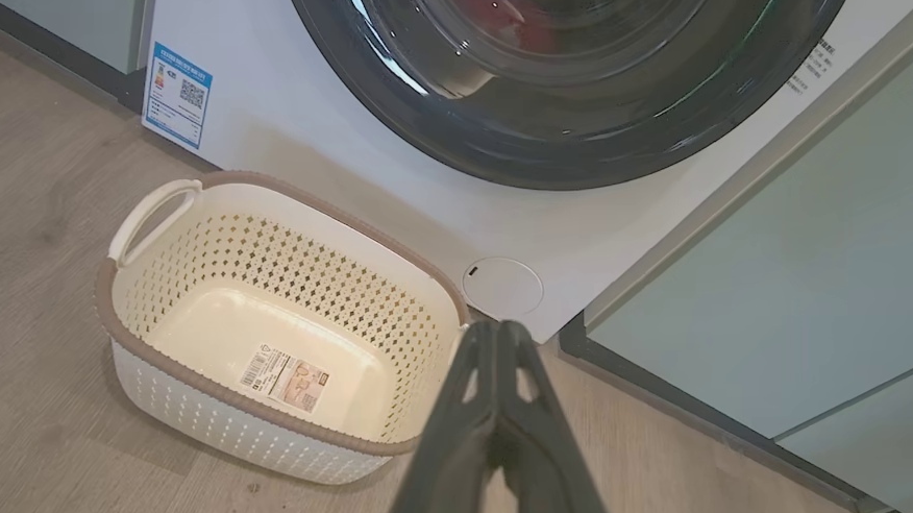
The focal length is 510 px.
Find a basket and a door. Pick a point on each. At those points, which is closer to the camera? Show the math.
Basket: at (286, 259), depth ≈ 56.5 cm
Door: at (577, 144), depth ≈ 50.6 cm
Depths: 50.6 < 56.5
Closer: door
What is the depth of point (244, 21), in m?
0.512
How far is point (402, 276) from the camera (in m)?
0.568
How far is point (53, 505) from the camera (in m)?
0.382
